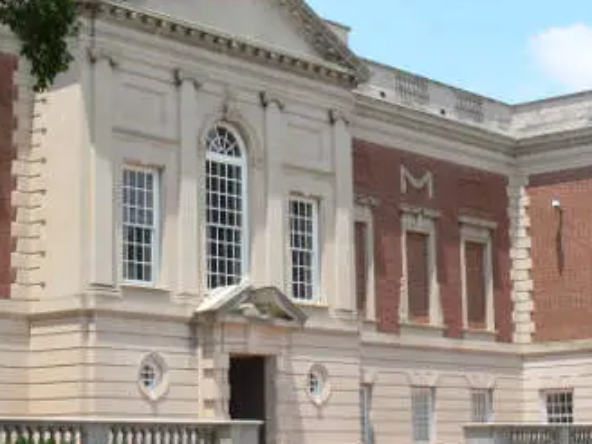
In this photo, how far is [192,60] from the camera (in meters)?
34.5

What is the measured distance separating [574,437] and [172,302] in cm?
1318

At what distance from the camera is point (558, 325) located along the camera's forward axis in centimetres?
4677

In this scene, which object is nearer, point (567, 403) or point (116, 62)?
point (116, 62)

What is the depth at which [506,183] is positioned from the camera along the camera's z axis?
4806 centimetres

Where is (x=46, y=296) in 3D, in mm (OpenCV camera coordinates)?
(-5726, 1718, 31676)

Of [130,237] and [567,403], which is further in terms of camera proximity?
[567,403]

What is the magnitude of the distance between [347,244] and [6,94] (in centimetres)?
1077

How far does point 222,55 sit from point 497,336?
53.4 feet

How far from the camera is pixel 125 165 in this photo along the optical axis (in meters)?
32.5

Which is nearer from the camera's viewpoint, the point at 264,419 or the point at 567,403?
the point at 264,419

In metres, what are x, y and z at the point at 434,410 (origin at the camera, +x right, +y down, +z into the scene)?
(4.27, 5.85, 43.78)

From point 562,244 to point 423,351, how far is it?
6896 mm

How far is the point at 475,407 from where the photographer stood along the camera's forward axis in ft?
149

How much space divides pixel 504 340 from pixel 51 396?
20.0 metres

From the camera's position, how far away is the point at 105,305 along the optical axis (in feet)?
102

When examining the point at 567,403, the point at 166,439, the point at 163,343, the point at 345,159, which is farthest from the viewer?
the point at 567,403

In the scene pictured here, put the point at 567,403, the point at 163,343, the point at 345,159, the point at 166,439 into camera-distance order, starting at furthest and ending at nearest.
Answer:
the point at 567,403
the point at 345,159
the point at 163,343
the point at 166,439

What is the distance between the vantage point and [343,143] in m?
38.7

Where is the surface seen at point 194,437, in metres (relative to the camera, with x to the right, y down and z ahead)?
(-2.06, 4.34, 28.11)

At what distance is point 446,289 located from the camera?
45.2 metres

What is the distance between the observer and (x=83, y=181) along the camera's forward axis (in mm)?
31303

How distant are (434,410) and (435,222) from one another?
5934 millimetres
